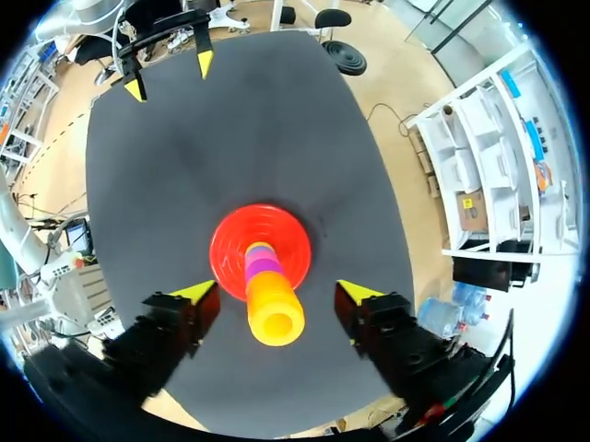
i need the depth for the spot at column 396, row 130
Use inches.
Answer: In this image, the depth of the spot at column 396, row 130 is roughly 46.8 inches.
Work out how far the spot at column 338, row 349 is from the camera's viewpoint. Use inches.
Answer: From the viewpoint of this photo, the spot at column 338, row 349 is 13.2 inches away.
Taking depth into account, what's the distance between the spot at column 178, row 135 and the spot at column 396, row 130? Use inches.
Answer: The spot at column 178, row 135 and the spot at column 396, row 130 sit about 57.0 inches from each other.
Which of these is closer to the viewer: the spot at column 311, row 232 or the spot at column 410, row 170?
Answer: Of the spot at column 311, row 232 and the spot at column 410, row 170, the one in front from the camera's view is the spot at column 311, row 232.
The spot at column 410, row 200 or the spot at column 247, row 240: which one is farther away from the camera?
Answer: Comparing the spot at column 410, row 200 with the spot at column 247, row 240, the object at greater depth is the spot at column 410, row 200.
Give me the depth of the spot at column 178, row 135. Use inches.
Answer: The distance from the camera to the spot at column 178, row 135 comes out to 12.8 inches.
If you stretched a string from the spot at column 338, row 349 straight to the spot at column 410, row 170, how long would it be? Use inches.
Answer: Taking depth into account, the spot at column 338, row 349 and the spot at column 410, row 170 are 52.0 inches apart.
